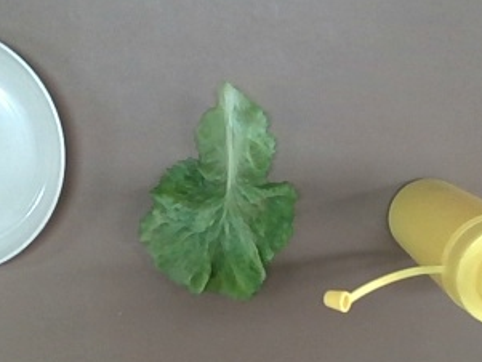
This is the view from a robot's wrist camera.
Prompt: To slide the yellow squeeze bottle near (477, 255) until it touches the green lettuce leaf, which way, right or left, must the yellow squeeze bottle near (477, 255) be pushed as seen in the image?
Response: left

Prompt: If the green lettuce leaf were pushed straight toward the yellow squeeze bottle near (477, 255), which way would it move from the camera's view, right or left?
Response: right

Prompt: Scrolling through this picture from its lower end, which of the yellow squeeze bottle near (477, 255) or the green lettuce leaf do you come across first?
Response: the yellow squeeze bottle

